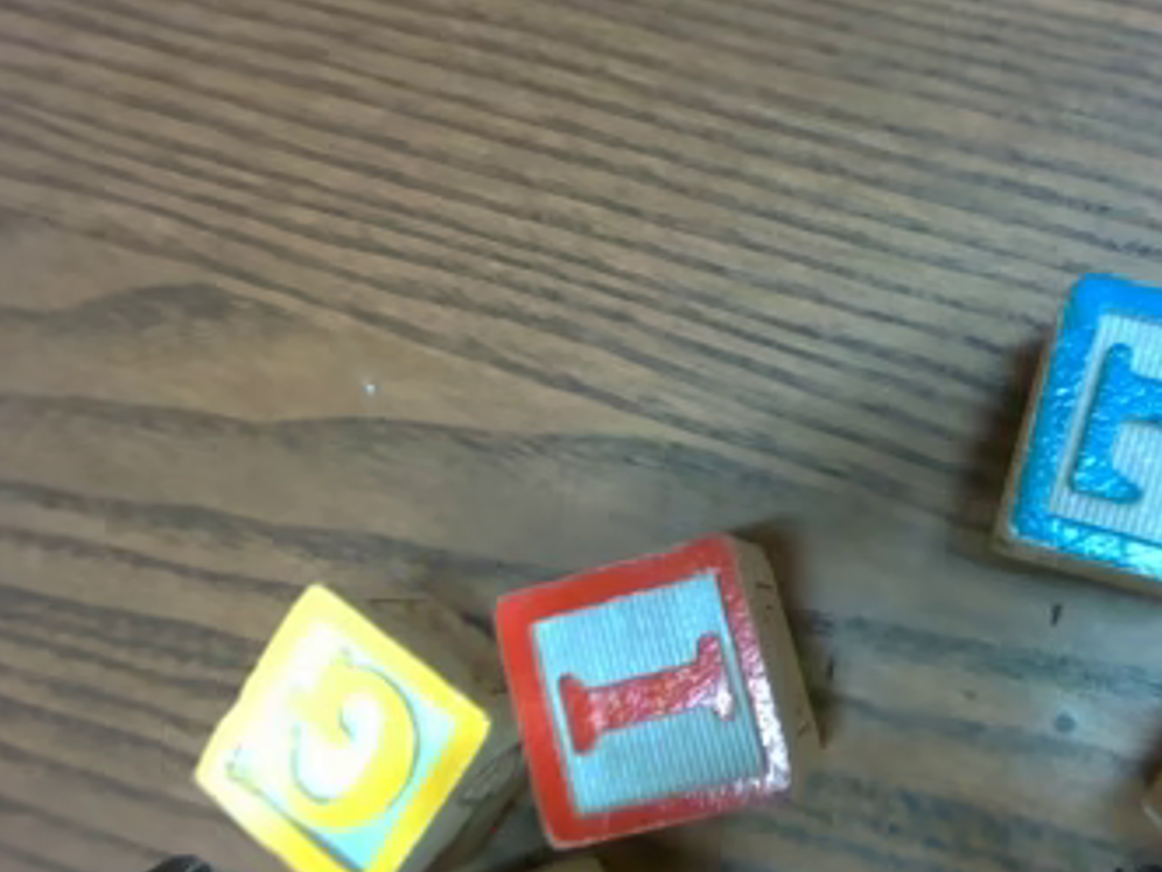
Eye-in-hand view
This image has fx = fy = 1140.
On a slide of this picture viewed from its reverse side, which way from the small wooden block seen at x=659, y=702 is the yellow block seen at x=351, y=737, right or left?
Answer: Right.
For the yellow block seen at x=351, y=737 to be deleted by the crop, which half of the frame should be trimmed off, right or left?
Answer: Left.
